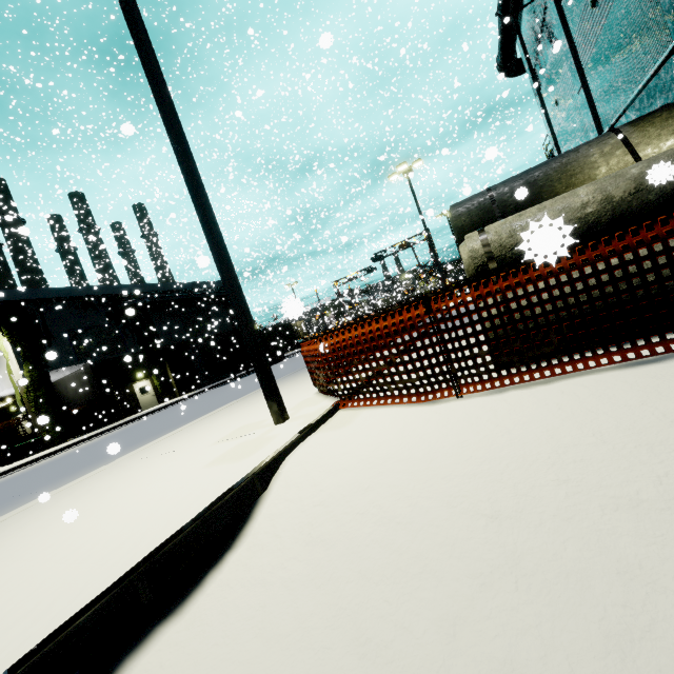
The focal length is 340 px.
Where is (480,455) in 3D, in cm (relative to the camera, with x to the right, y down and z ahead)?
(103, 85, 241)

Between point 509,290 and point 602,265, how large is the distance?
4.34 ft

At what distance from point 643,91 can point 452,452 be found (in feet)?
49.7

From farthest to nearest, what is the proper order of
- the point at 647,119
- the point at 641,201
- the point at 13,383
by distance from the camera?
the point at 13,383
the point at 647,119
the point at 641,201

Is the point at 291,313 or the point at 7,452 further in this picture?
the point at 7,452

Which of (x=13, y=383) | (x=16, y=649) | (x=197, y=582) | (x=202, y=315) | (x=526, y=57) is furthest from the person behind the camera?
(x=202, y=315)

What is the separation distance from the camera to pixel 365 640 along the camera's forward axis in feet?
5.45

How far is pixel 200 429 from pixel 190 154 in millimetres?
5311

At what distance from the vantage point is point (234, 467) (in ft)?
12.2

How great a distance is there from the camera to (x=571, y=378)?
3188 millimetres

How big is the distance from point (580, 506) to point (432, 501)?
0.80 meters

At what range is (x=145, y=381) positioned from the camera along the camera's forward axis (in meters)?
29.0

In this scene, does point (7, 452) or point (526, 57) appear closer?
point (7, 452)

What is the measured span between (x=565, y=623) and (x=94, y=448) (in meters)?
17.9

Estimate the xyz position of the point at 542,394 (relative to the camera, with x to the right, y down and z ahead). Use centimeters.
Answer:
(189, 53, 310)

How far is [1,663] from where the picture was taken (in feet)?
5.80

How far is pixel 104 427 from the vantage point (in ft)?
80.9

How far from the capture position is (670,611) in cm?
125

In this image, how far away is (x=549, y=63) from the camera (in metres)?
18.5

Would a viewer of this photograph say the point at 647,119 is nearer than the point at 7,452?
Yes

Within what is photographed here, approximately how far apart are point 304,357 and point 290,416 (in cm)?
136

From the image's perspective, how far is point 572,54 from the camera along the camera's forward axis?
1475 centimetres

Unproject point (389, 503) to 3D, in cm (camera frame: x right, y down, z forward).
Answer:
(36, 115, 231)
